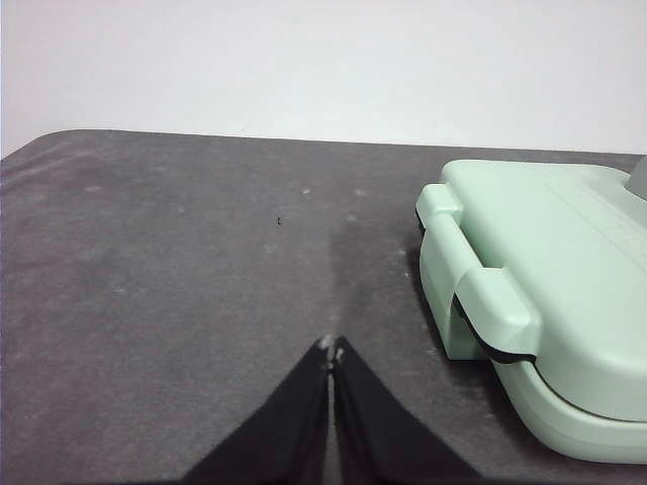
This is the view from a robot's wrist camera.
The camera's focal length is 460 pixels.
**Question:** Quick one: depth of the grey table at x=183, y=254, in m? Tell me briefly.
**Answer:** The range from the camera to the grey table at x=183, y=254 is 0.402 metres.

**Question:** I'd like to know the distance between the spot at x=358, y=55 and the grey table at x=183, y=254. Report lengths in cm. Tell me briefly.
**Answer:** The spot at x=358, y=55 and the grey table at x=183, y=254 sit about 41.3 centimetres from each other.

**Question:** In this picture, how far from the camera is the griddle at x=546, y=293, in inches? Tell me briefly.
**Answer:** The estimated depth of the griddle at x=546, y=293 from the camera is 9.1 inches.

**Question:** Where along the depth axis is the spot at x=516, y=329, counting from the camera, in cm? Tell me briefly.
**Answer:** The spot at x=516, y=329 lies at roughly 22.4 centimetres from the camera.

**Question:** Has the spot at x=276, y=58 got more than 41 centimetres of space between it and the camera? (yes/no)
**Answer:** yes

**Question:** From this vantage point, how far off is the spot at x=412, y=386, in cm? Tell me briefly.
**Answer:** Looking through the camera, the spot at x=412, y=386 is about 28.6 centimetres away.

